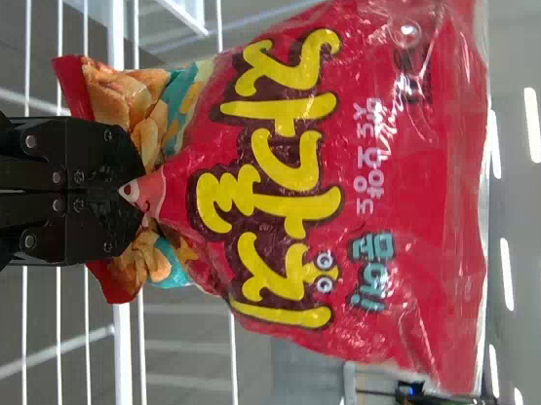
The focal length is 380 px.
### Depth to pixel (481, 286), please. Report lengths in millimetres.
about 134 millimetres

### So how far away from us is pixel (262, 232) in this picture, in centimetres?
about 13.8 centimetres

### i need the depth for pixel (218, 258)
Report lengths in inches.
about 5.7 inches

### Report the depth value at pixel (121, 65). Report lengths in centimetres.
about 31.8 centimetres

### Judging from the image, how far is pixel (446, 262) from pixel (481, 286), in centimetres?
about 1.6 centimetres

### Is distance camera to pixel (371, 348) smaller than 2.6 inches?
no

